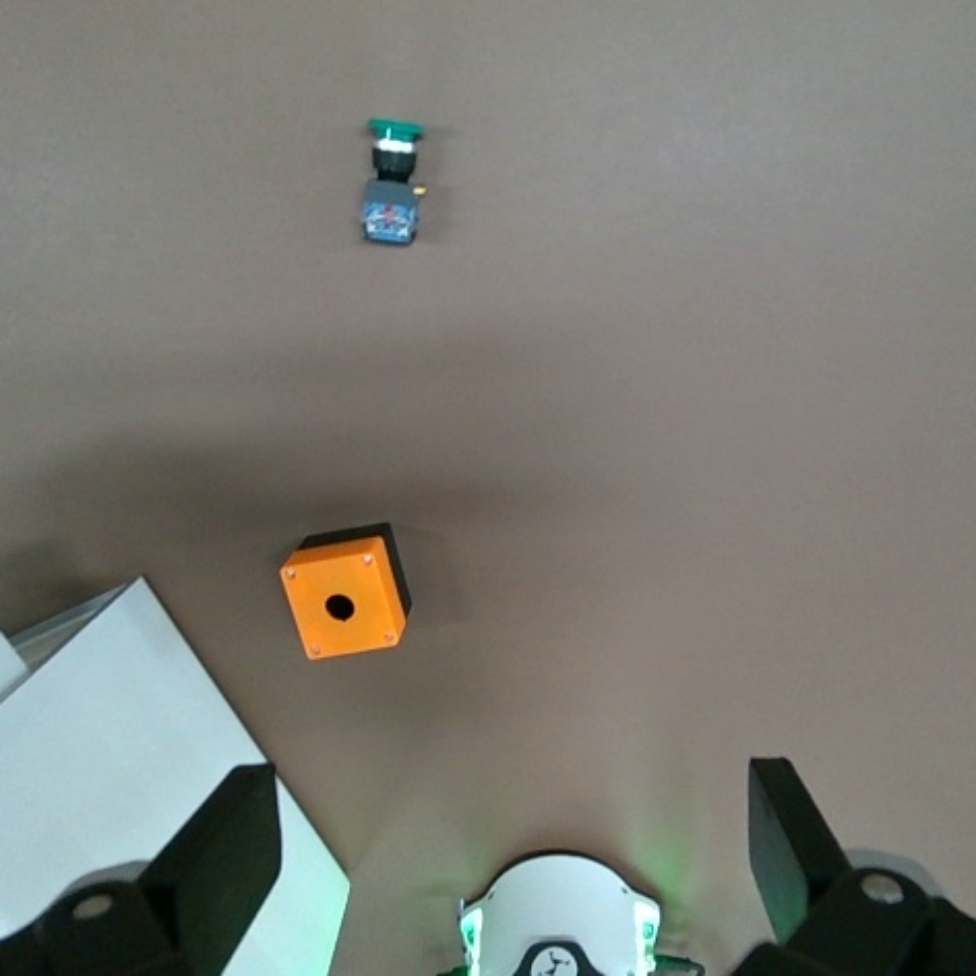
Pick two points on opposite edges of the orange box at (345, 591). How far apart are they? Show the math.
Real size ≈ 8.6 cm
Edges: (290, 603), (403, 580)
Size in pixels = sqrt((403 - 290)^2 + (603 - 580)^2) = 115 px
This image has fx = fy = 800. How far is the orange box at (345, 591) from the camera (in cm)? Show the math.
Distance from the camera = focal length * real size / size in pixels = 800 * 8.6 / 115 = 59.8 cm
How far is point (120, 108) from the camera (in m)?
0.547
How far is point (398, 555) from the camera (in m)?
0.654
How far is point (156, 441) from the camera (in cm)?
62.4
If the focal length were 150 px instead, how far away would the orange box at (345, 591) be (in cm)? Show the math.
Distance from the camera = focal length * real size / size in pixels = 150 * 8.6 / 115 = 11.2 cm
